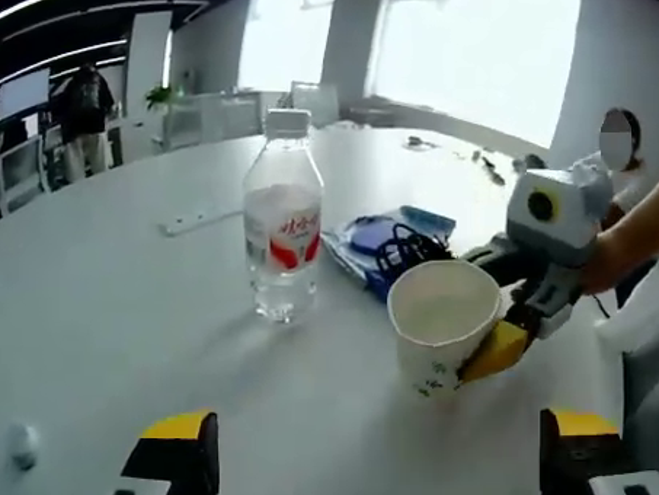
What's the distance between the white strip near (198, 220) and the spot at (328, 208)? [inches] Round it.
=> 8in
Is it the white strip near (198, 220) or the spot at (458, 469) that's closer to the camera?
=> the spot at (458, 469)
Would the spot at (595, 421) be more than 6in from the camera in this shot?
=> nope
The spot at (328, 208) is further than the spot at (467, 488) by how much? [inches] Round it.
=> 15in
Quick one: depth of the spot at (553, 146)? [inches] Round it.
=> 68in
